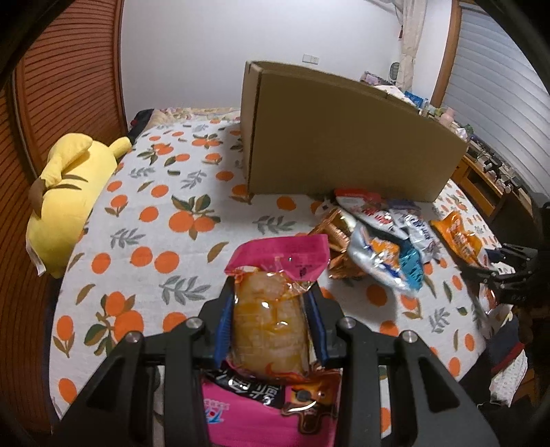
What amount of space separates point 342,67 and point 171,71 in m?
1.711

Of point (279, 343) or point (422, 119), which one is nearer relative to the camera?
point (279, 343)

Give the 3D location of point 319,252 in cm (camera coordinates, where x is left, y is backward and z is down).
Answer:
(-2.5, -11.3, 1.3)

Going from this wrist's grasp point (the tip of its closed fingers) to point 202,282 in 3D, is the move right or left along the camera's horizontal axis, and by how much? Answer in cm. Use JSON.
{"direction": "left", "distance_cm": 5.1}

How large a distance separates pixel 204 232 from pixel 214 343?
119 millimetres

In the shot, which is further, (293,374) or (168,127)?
(168,127)

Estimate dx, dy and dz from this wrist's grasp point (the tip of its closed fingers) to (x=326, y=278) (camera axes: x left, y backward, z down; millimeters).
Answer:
(-43, -31, 5)

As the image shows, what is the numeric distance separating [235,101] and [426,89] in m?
1.934

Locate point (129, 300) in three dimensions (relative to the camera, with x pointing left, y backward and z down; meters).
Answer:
(0.105, -0.121, 0.053)

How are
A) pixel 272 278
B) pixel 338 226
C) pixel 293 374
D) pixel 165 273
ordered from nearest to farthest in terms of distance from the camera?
pixel 293 374, pixel 272 278, pixel 165 273, pixel 338 226

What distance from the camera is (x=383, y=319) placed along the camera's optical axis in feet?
0.460

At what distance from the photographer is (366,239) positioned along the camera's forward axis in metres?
0.164

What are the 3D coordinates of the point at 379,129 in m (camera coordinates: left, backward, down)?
(-0.104, -0.171, -0.097)

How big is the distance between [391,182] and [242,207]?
18.4 centimetres

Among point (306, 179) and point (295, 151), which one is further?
point (306, 179)

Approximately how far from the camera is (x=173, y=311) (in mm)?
124

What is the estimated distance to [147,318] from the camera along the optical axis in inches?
4.57

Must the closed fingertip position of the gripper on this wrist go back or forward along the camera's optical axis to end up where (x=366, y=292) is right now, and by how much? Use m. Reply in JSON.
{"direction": "forward", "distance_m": 0.025}

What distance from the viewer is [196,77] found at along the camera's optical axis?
150.0cm

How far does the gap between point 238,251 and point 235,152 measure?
20.2cm

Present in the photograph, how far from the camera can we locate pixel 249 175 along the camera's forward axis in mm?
200

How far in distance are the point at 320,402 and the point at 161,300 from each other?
119 mm

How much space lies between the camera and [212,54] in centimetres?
136.1

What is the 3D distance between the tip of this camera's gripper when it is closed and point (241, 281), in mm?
32

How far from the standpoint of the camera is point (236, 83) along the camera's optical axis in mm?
1647

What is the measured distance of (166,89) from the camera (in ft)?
4.889

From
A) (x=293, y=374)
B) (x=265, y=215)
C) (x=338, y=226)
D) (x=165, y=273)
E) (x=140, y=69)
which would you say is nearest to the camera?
(x=293, y=374)
